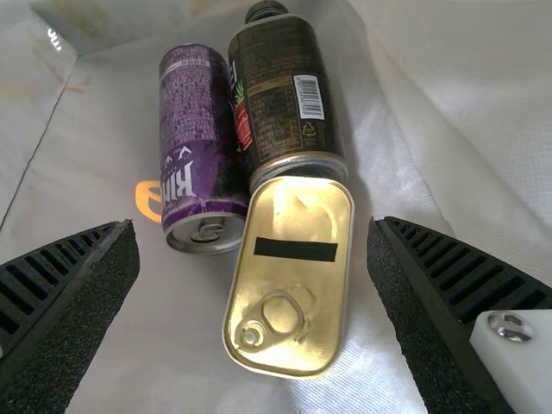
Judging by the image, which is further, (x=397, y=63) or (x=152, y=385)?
(x=397, y=63)

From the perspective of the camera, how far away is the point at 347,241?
168 millimetres

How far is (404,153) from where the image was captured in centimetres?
23.7

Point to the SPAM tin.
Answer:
(297, 285)

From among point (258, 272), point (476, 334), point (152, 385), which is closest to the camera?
point (476, 334)

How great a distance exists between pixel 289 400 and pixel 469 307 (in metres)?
0.14

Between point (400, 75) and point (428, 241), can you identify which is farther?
point (400, 75)

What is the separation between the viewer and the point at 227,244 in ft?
0.73

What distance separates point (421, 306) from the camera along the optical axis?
75 millimetres

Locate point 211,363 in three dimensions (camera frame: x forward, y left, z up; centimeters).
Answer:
(19.7, 3.8, -9.2)

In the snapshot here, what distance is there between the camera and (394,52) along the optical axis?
27.5cm

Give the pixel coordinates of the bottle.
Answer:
[280, 95]

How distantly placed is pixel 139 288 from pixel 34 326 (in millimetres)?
168

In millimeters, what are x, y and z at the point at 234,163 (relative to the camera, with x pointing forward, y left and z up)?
(212, 26, 27)

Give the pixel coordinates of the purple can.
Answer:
(190, 138)

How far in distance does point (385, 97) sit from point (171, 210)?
18.1 centimetres

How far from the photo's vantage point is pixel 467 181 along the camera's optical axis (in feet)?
0.72

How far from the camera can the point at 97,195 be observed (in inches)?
10.57

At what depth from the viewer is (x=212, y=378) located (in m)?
0.19

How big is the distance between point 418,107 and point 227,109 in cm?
14.1
